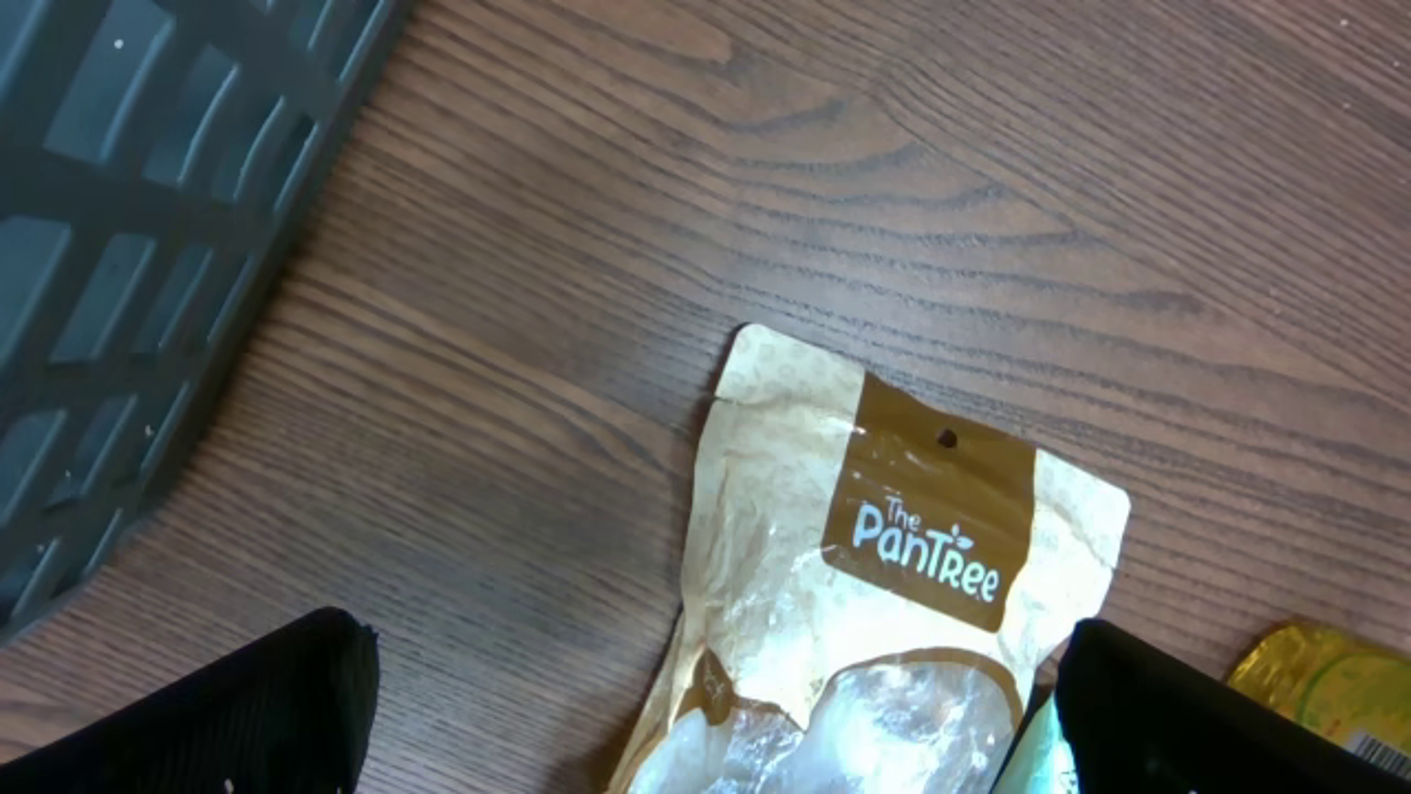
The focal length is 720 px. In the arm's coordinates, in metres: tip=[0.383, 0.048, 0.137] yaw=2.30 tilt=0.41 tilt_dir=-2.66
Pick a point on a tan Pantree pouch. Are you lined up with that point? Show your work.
Tan Pantree pouch: at (905, 541)
Spot straight below the gripper: (657, 475)
Offset right in the image ≈ 0.072 m
Offset up in the image ≈ -0.015 m
Image right, in the arm's axes = (cos(yaw), sin(yaw)) = (cos(2.30), sin(2.30)) = (-0.666, 0.746)
Image up, in the arm's axes = (-sin(yaw), cos(yaw)) = (-0.746, -0.666)
Move = offset right · image right + offset up · image up = 0.072 · (-0.666, 0.746) + (-0.015) · (-0.746, -0.666) = (-0.037, 0.064) m
Goal = tip + move = (0.383, 0.048) + (-0.037, 0.064) = (0.346, 0.112) m
Distance to move = √((-0.037)² + 0.064²) = 0.074 m
Lined up (within 0.02 m)? 0.074 ≥ 0.02, so no
